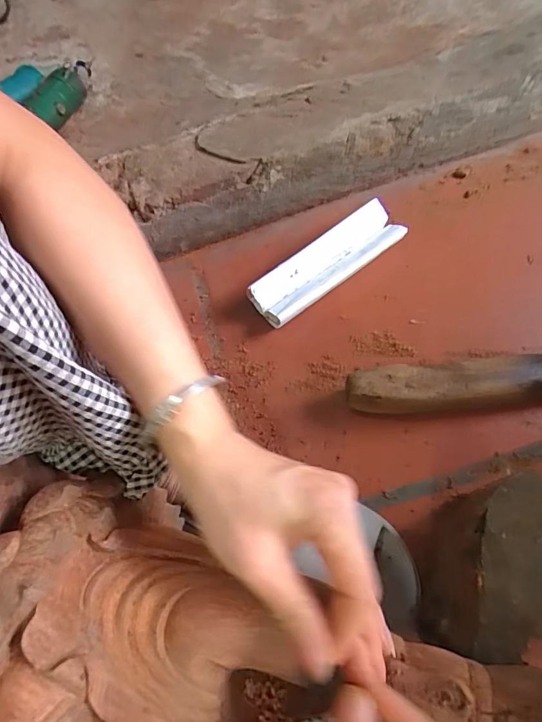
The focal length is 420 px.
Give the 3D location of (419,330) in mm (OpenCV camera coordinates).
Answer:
(184, -38, 524)

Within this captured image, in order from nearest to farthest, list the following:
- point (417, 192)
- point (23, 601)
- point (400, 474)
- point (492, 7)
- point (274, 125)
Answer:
point (23, 601), point (400, 474), point (274, 125), point (417, 192), point (492, 7)

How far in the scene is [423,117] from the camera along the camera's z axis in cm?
59.2

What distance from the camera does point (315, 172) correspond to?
22.94 inches

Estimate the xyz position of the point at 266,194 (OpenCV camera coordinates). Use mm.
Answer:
(-7, -228, 579)

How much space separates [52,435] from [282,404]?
0.886 feet

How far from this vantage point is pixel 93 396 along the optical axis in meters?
0.206

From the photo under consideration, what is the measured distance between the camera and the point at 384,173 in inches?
25.08

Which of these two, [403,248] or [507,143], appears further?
[507,143]

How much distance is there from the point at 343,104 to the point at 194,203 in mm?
262

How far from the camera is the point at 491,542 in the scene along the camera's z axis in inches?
11.51

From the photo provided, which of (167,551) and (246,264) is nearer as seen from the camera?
(167,551)

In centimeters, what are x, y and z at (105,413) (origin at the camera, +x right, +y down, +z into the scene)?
(-8.6, 2.7, 21.9)

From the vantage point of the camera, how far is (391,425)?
468mm

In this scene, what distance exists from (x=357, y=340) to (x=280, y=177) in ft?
0.799

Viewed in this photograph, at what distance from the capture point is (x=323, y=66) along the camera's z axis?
73.0 centimetres

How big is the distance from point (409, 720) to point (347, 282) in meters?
0.462

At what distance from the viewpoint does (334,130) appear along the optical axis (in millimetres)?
554

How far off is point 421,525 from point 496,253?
382 millimetres

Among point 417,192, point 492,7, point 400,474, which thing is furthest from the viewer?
point 492,7

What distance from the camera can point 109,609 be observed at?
0.747ft

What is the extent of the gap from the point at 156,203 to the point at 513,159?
0.551 m
